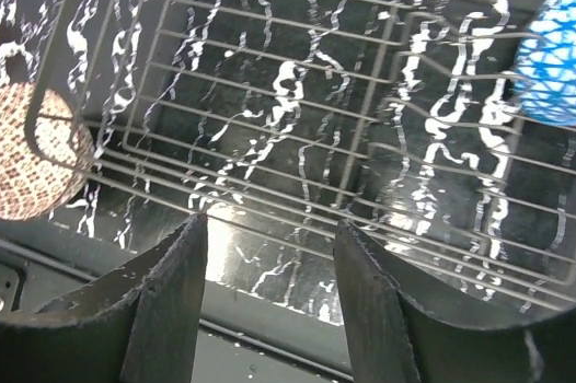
- Gust hitting the beige patterned bowl seen at (23,186) on its outward-facing side: would it move left or right in the photo?
a) left
b) right
- b
- Hooking the beige patterned bowl seen at (23,186) and towing it leftward across the picture would take it which way, away from the centre or toward the centre?
a) toward the centre
b) away from the centre
- b
